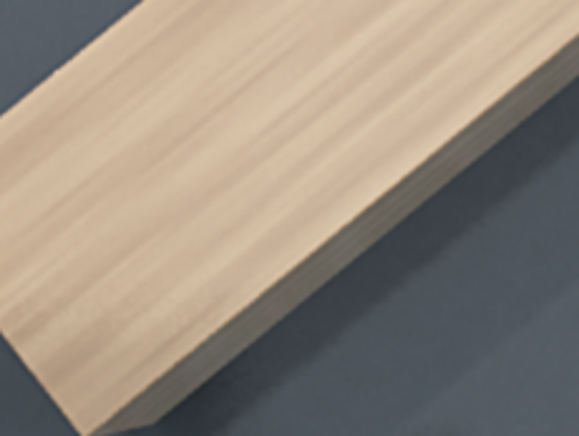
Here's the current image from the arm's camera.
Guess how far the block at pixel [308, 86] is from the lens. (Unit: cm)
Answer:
20.1 centimetres
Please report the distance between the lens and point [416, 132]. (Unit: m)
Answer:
0.199 metres
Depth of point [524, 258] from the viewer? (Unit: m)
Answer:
0.258 metres
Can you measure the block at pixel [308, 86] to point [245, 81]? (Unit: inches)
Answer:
0.4 inches
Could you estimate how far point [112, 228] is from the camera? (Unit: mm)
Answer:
200 millimetres
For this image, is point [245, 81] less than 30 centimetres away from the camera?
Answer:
yes
